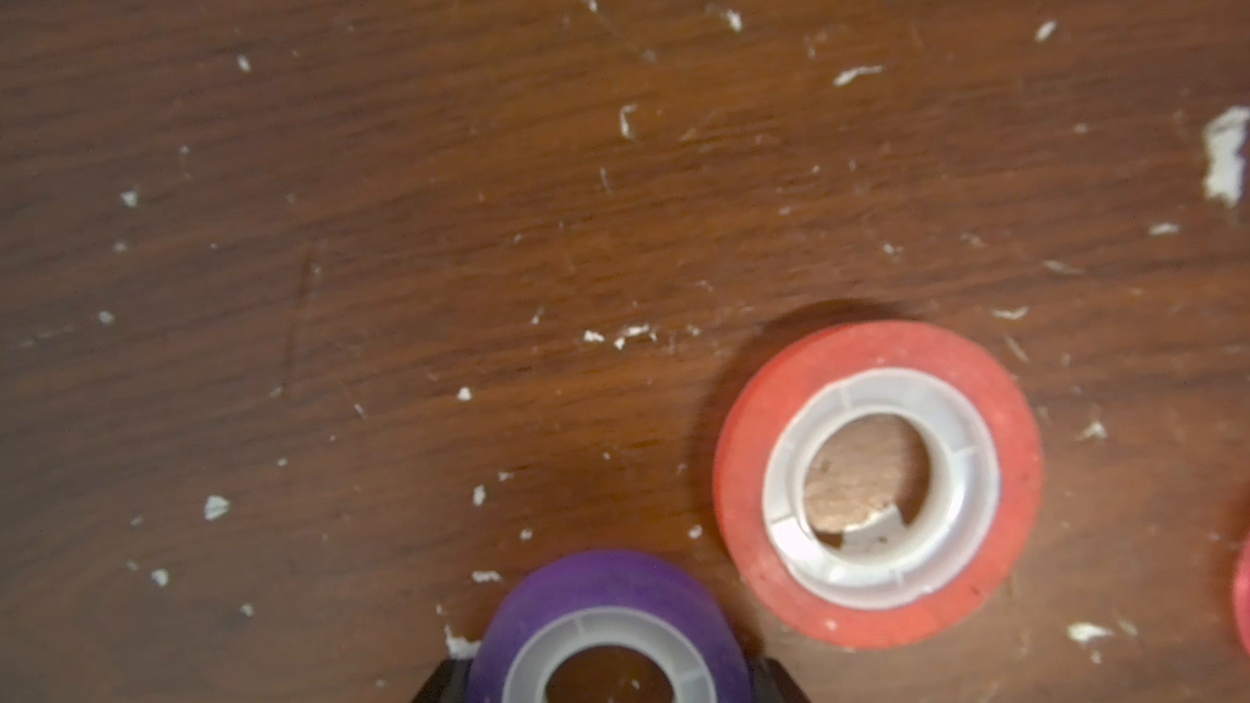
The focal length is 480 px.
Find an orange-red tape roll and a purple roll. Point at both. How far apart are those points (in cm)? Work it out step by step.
Orange-red tape roll: pixel (849, 350), depth ~ 7.9 cm
Purple roll: pixel (600, 598), depth ~ 7.9 cm
Offset across the image ~ 5.6 cm
Depth offset = 7.9 - 7.9 = 0.0 cm
Distance = sqrt(offset across the image**2 + depth offset**2) = sqrt(5.6**2 + 0.0**2) = 5.6 cm
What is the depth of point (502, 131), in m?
0.08
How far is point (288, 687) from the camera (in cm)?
9.3
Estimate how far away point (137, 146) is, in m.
0.08
